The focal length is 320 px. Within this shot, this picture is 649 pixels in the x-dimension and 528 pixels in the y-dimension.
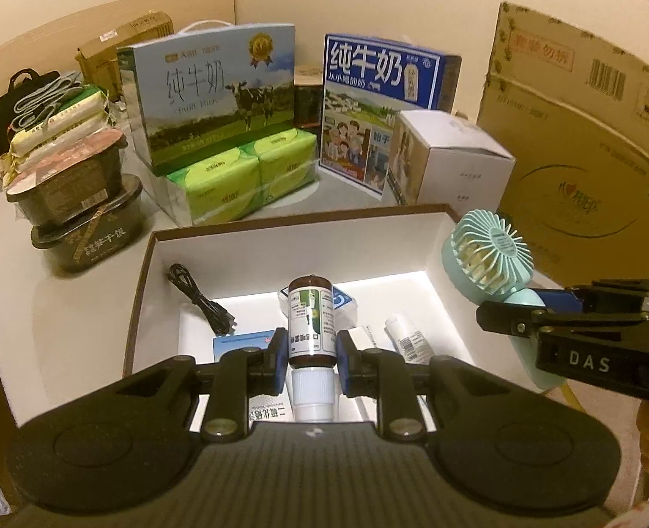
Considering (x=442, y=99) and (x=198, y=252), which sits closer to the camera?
(x=198, y=252)

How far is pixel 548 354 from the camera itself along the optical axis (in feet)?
0.38

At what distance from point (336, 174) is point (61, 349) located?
57.7 centimetres

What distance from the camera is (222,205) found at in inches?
17.64

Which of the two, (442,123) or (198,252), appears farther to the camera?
(442,123)

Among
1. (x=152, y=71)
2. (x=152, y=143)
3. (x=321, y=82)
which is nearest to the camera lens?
(x=152, y=71)

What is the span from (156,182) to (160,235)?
0.22 m

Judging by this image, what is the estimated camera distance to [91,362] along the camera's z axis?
294mm

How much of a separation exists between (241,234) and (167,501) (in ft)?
0.98

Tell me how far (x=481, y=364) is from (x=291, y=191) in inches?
16.86

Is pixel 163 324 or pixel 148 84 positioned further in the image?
pixel 148 84

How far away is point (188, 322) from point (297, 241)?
165mm

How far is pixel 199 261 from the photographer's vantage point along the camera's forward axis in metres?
0.33

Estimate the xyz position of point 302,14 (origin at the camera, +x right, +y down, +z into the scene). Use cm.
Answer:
(-8.9, -114.8, 111.8)

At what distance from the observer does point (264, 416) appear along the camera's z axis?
0.24 meters

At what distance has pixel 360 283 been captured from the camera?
1.372 feet

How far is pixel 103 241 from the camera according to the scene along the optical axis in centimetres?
40.2

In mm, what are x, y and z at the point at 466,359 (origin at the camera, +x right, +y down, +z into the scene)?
(172, 115, 342)

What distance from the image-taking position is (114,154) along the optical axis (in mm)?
363

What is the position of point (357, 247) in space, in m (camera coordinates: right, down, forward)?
(0.040, -0.020, 0.373)

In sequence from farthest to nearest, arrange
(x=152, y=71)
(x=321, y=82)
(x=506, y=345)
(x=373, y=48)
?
1. (x=321, y=82)
2. (x=373, y=48)
3. (x=152, y=71)
4. (x=506, y=345)

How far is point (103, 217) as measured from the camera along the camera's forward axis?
1.236ft

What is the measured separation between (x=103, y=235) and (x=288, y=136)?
35.4 cm
